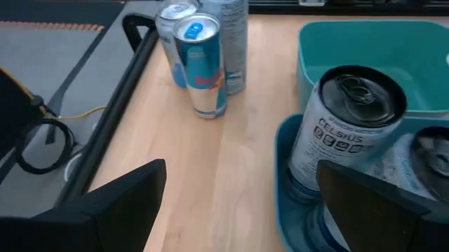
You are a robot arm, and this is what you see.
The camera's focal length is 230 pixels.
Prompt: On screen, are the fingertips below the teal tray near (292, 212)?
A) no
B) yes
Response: A)

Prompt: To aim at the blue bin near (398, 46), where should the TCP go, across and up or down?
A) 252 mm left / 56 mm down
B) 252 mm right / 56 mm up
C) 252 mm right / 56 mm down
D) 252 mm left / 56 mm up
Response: B)

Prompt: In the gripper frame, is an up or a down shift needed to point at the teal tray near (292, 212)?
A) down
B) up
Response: A)

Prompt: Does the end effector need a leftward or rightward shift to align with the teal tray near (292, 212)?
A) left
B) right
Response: B)

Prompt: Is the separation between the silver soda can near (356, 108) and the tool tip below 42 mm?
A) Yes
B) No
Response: B)

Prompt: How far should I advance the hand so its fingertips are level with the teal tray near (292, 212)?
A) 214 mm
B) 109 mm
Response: B)

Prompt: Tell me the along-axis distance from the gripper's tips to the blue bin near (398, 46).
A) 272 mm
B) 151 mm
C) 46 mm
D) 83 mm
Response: A)

